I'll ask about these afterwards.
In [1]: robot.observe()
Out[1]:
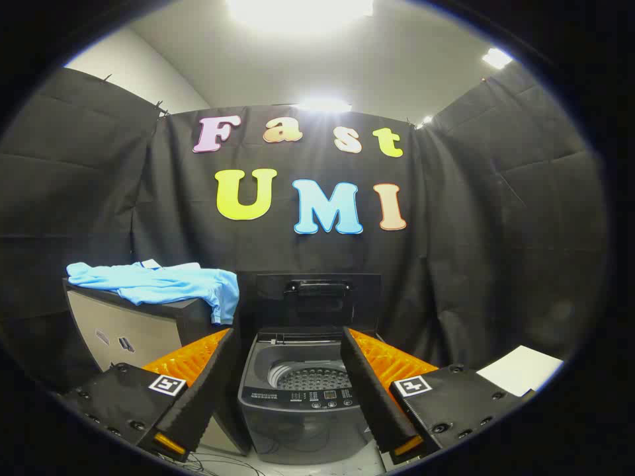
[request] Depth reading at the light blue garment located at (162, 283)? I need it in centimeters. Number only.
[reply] 31.3
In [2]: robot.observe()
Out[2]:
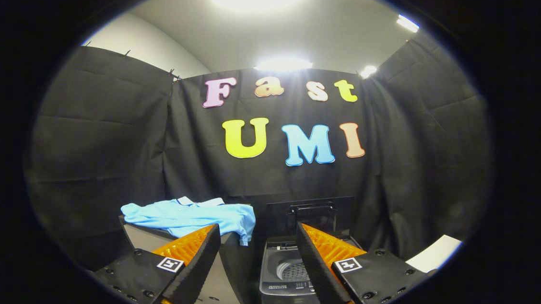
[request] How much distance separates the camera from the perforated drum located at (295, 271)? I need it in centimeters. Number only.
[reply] 41.4
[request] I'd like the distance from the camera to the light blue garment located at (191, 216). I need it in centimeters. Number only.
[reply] 33.2
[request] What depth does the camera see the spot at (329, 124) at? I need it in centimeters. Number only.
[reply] 107.6
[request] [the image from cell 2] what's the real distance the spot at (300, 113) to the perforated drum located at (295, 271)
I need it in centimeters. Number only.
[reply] 106.8
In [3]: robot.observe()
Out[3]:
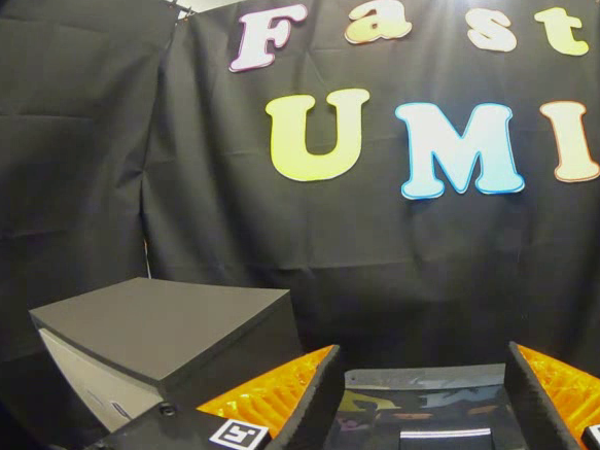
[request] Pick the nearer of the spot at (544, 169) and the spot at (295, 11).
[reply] spot at (544, 169)
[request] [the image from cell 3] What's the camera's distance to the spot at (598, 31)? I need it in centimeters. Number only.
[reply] 68.1
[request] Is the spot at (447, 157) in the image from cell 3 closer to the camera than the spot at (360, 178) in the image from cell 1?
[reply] Yes.
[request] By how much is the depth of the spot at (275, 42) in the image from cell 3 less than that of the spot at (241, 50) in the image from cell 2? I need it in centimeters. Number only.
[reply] 125.6
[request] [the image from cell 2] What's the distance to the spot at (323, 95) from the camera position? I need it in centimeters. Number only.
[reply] 115.5
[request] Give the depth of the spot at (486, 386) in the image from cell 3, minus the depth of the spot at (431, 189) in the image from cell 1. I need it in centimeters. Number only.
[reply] -68.9
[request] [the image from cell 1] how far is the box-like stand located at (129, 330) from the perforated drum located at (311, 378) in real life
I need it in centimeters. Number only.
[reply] 45.6
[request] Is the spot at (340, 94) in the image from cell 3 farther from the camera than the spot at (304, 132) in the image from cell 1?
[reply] No.
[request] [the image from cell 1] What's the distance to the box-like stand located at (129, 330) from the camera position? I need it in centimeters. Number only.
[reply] 24.8
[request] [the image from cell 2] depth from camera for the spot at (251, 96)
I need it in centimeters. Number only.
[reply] 115.3
